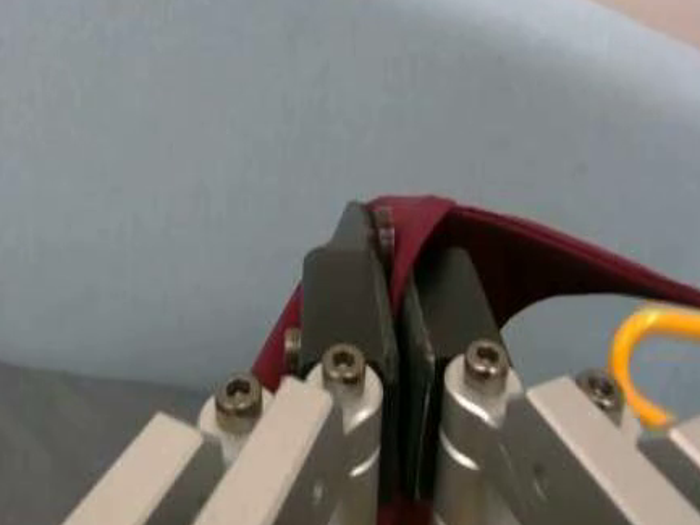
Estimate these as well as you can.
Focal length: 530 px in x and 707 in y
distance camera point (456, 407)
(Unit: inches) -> 3.6 in
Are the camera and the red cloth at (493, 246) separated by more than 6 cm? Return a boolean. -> true
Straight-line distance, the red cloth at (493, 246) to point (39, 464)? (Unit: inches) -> 16.7 in
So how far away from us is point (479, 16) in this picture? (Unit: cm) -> 47.9 cm
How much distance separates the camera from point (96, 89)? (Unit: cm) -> 42.8 cm
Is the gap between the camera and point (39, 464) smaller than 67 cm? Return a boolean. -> true
